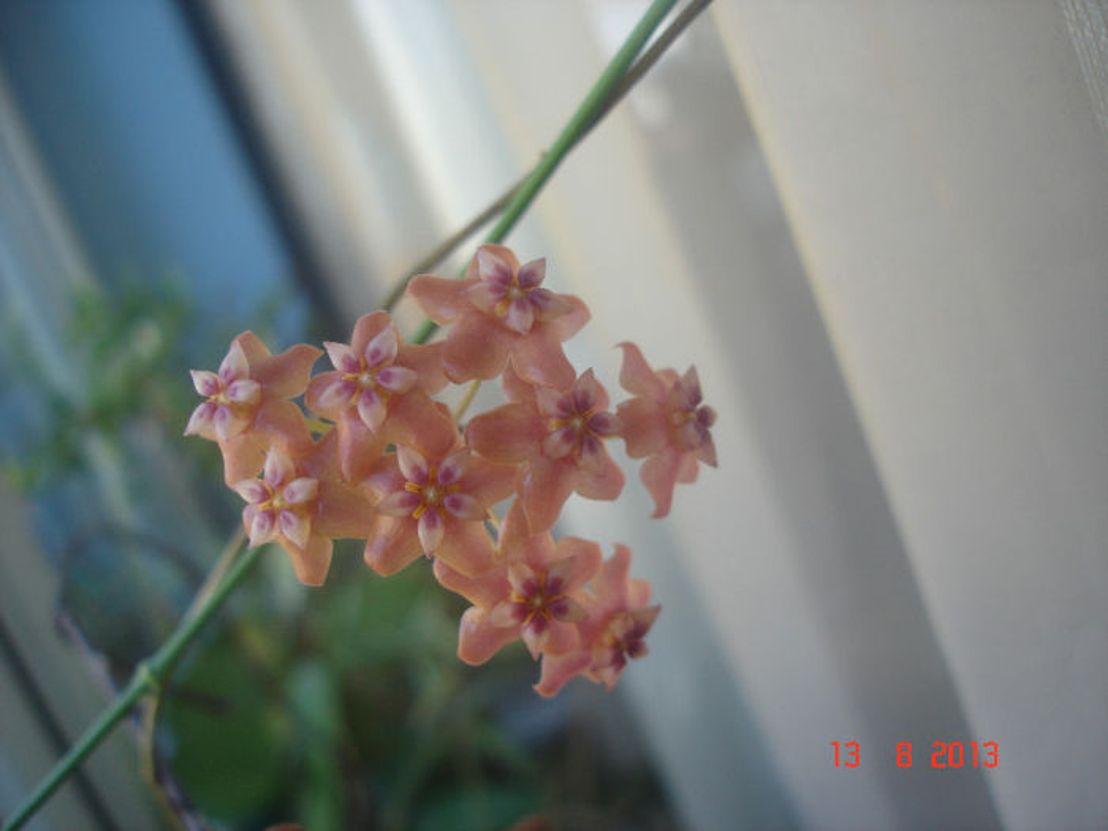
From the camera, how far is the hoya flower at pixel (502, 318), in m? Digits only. 0.108
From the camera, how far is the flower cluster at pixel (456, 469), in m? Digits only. 0.106
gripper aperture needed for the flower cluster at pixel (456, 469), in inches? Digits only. 1.9
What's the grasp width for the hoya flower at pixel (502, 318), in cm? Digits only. 1.6
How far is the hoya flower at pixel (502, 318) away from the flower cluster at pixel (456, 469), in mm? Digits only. 15
